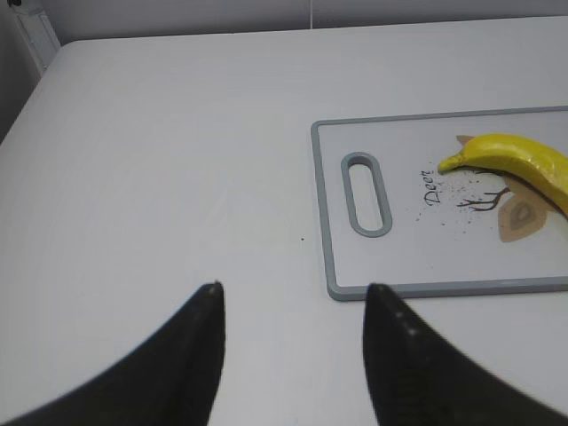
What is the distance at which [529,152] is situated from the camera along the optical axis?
1.378 feet

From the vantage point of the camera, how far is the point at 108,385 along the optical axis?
7.1cm

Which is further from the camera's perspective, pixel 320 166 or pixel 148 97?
pixel 148 97

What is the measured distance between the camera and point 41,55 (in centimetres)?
66.3

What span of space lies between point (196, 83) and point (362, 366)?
1.387ft

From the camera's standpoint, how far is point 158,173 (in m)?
0.484

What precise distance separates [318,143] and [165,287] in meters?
0.229

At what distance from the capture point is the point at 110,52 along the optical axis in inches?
25.90

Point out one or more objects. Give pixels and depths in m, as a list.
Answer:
- cutting board (417, 286): 0.371 m

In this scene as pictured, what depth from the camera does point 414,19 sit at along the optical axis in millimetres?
669

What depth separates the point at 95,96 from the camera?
0.588 m

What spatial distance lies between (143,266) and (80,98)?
1.002 ft

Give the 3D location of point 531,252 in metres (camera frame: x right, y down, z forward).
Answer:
(0.214, 0.046, 0.385)

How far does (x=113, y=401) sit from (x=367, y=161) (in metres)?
0.427

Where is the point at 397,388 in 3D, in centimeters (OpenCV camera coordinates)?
(2.4, 4.0, 9.4)

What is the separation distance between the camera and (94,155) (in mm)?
510

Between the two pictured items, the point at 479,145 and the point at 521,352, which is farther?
the point at 479,145

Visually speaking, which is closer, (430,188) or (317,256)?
(317,256)
